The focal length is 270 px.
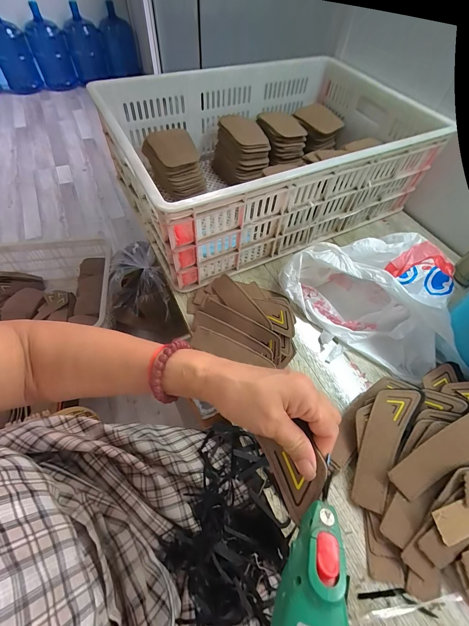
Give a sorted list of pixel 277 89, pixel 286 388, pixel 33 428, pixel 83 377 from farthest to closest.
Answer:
pixel 277 89
pixel 33 428
pixel 83 377
pixel 286 388

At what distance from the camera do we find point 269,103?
2.445 ft

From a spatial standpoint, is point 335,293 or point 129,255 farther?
point 129,255

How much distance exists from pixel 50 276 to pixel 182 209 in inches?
46.35

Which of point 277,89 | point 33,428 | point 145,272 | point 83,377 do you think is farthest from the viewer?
point 145,272

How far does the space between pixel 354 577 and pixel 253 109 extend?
955 millimetres

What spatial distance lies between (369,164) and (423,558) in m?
0.564

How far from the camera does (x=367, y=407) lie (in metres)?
0.372

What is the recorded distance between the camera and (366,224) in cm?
65.4

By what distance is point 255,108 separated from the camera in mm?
737

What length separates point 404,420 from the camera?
351 millimetres

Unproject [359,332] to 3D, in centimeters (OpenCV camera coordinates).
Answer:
(21.0, 3.3, 45.8)

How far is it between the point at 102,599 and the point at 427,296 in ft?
1.698

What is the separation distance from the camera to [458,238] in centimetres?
67.1

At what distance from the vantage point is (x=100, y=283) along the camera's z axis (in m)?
1.092

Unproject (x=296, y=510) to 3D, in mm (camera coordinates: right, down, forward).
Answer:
(47, 151, 208)

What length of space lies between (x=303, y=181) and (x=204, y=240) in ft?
0.604

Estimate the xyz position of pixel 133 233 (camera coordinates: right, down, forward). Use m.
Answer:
(-0.568, -0.445, 1.533)

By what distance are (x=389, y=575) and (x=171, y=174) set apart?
2.410 feet

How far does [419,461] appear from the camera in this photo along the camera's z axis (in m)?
0.322

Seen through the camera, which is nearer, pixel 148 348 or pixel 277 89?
pixel 148 348

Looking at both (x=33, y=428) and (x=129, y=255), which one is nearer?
(x=33, y=428)

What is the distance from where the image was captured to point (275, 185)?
0.406 metres
